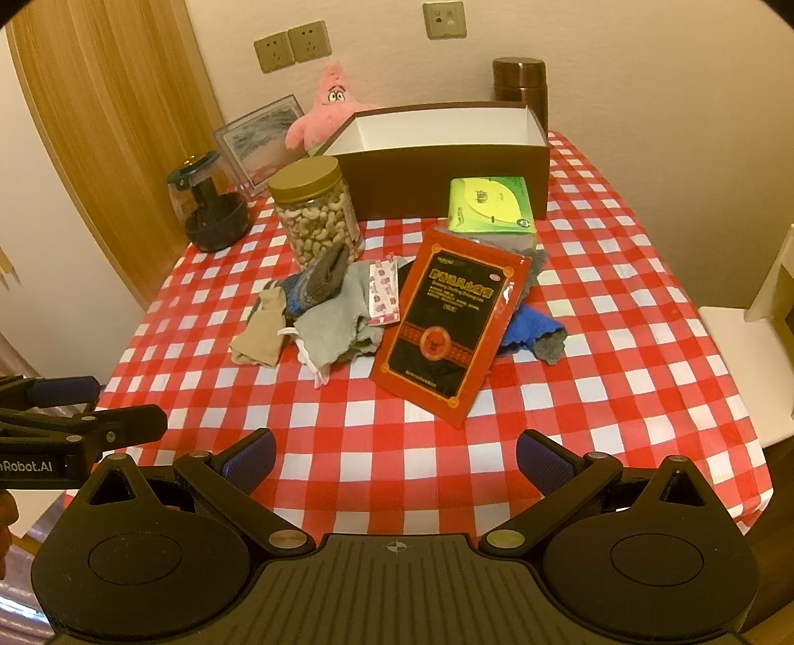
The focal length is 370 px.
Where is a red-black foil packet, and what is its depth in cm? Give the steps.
Location: (461, 290)
Edge pixels: (412, 402), (481, 244)
Size in pixels = √((481 - 412)² + (402 - 244)²) = 172 px
Physical size ≈ 15.9 cm
Depth = focal length × physical size / size in pixels = 370 × 15.9 / 172 = 34.2 cm
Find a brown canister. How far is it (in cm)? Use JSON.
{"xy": [519, 79], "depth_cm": 56.4}
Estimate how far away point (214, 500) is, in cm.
7.2
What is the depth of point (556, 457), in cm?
11.3
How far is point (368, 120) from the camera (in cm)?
64.4
